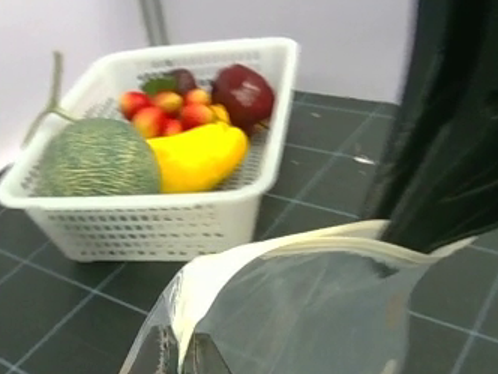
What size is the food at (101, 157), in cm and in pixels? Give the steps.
Real span ≈ 10.6 cm
Endpoints: (41, 157), (155, 157)
Span in pixels = 155 − 41 = 114 px
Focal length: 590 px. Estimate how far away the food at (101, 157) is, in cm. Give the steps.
Depth = focal length × real span ÷ span in pixels = 590 × 10.6 ÷ 114 = 54.9 cm
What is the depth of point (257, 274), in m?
0.165
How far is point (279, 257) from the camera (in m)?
0.166
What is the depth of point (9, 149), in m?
0.832
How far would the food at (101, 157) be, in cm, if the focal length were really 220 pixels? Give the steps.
Depth = focal length × real span ÷ span in pixels = 220 × 10.6 ÷ 114 = 20.5 cm
